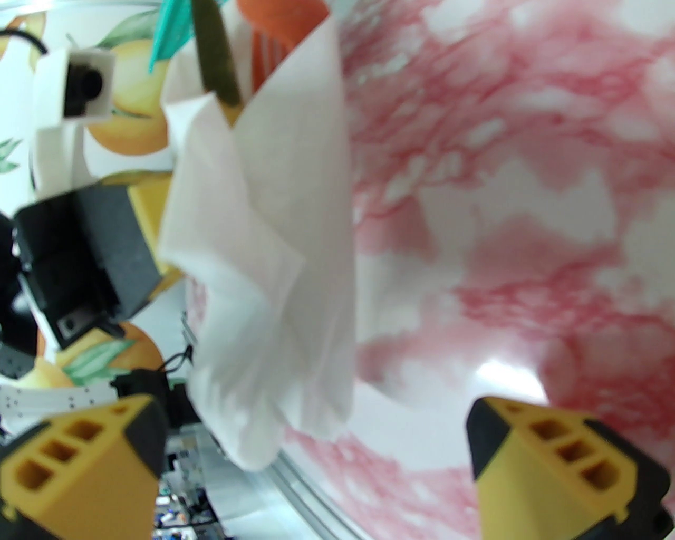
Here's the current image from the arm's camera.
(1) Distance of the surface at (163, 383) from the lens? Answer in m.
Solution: 0.397 metres
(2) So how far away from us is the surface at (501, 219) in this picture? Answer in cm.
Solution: 11.1 centimetres
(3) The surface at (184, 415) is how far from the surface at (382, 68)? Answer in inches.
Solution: 17.4 inches
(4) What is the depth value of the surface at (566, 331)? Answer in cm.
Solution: 8.8 centimetres
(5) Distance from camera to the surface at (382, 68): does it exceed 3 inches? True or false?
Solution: True
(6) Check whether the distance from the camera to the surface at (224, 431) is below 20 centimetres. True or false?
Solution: True
